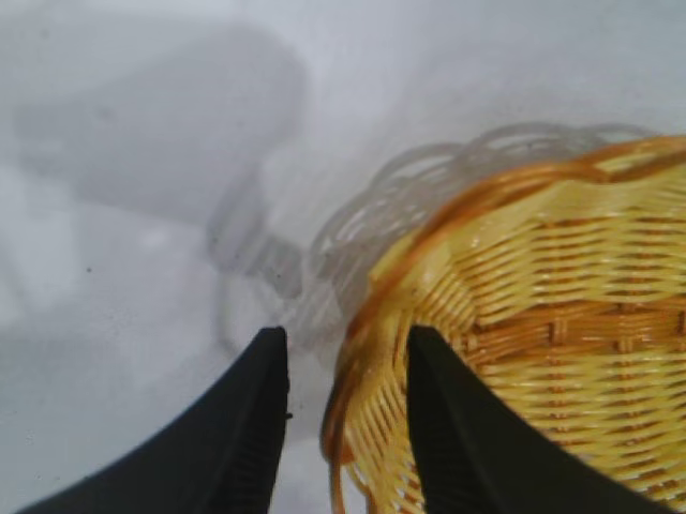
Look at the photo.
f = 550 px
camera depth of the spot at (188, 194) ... 14.4 centimeters
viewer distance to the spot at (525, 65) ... 14.8 centimeters
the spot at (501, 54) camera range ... 14.6 centimeters
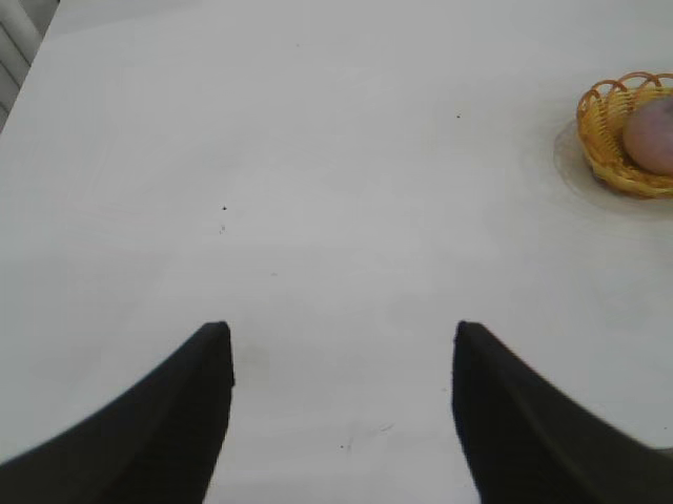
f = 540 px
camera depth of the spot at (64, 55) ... 53.1 centimeters
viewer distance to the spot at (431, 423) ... 33.2 centimeters
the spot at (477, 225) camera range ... 41.6 centimeters
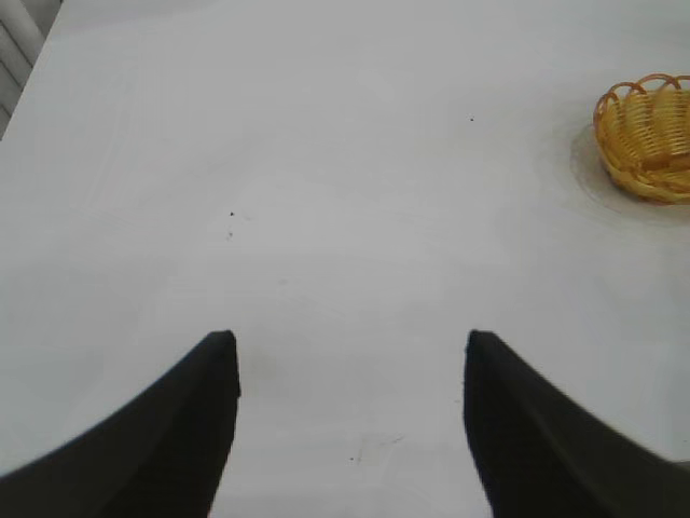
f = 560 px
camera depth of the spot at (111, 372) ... 35.3 centimeters
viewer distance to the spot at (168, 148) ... 46.3 centimeters
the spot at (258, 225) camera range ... 41.8 centimeters
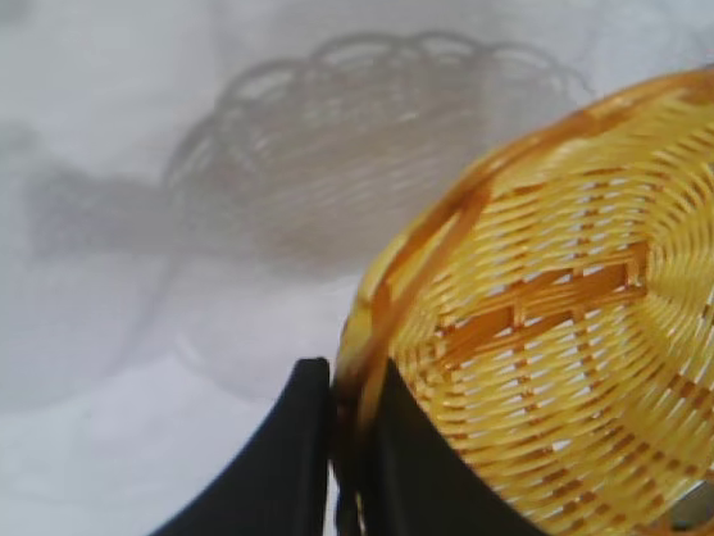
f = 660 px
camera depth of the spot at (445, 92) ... 21.4 centimeters
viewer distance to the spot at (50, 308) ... 17.7 centimeters
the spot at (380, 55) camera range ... 19.6 centimeters
